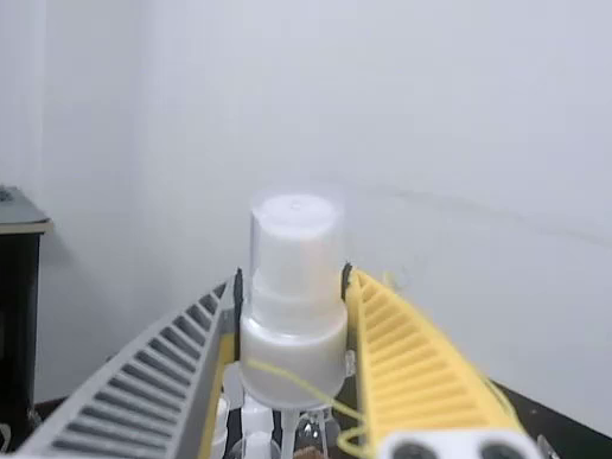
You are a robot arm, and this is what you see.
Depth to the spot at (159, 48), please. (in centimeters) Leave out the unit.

107.2

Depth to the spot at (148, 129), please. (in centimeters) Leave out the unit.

113.4

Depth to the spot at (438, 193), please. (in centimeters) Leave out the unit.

65.5

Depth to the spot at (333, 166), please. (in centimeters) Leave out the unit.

77.0

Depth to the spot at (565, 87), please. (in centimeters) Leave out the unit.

53.8

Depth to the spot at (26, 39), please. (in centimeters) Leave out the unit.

109.6

